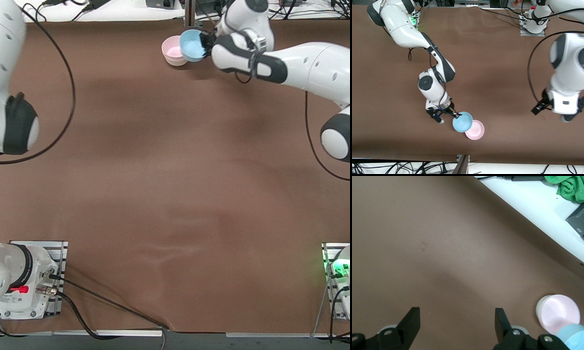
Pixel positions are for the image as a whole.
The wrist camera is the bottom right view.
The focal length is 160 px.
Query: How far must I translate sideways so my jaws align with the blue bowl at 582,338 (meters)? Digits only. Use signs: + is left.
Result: -0.311
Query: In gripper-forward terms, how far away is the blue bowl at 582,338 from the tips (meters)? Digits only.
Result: 0.238
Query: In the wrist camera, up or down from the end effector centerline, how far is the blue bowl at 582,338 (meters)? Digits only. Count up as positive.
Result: -0.183
